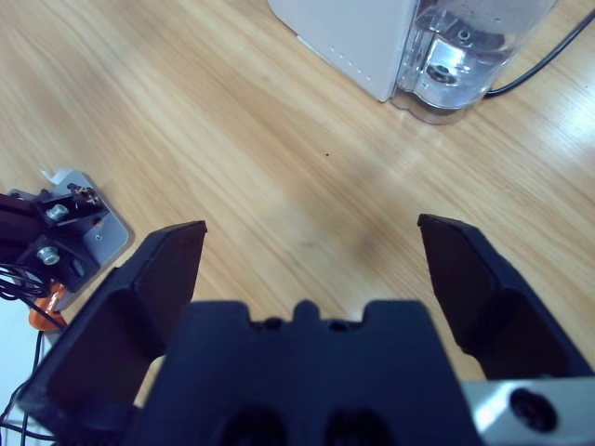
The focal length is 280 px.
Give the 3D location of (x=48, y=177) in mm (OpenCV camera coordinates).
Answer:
(-287, -67, 304)

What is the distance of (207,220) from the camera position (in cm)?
27.4

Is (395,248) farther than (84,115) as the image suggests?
No

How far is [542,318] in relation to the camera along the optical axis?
64mm

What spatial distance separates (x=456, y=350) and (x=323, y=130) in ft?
0.75

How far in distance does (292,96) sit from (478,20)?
17.4cm

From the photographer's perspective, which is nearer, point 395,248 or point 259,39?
point 395,248

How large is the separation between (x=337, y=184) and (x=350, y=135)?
0.172 feet

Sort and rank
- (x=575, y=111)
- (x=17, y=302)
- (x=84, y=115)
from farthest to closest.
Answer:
(x=84, y=115) > (x=17, y=302) > (x=575, y=111)

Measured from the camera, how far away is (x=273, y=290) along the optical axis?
0.834 feet

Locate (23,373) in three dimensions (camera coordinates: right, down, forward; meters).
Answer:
(-0.289, 0.140, 0.270)

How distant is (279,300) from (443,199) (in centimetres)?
17.6

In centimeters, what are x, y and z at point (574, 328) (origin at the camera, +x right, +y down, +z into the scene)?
(22.1, 7.6, 22.0)

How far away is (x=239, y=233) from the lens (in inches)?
10.54

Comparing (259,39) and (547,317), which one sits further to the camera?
(259,39)

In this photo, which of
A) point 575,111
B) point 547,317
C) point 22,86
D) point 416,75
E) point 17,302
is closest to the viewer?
point 547,317

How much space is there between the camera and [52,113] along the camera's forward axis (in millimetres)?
322

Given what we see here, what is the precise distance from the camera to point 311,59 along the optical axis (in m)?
0.29

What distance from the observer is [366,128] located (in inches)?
10.73

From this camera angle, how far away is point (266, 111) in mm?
289

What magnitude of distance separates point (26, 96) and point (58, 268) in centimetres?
25.3

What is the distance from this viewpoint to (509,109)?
0.26 metres

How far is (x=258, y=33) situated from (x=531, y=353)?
36.7cm
